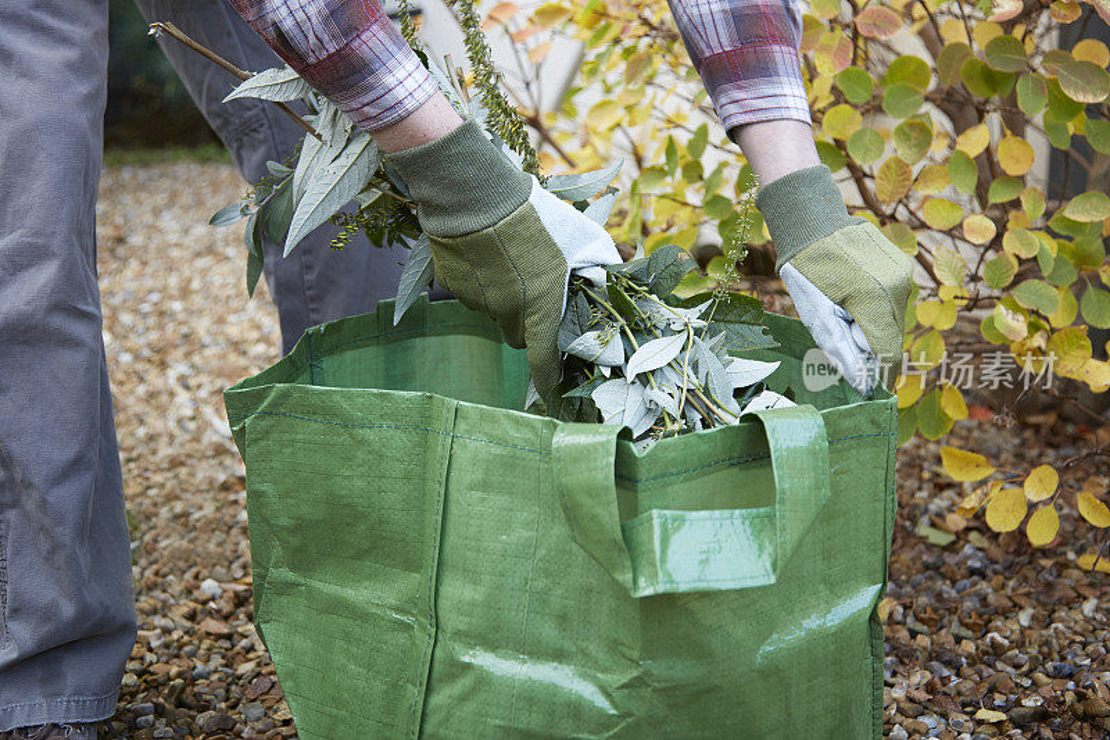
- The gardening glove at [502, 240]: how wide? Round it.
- 4 inches.
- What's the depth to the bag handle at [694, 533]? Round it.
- 40 inches.
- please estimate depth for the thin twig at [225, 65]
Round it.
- 48 inches.
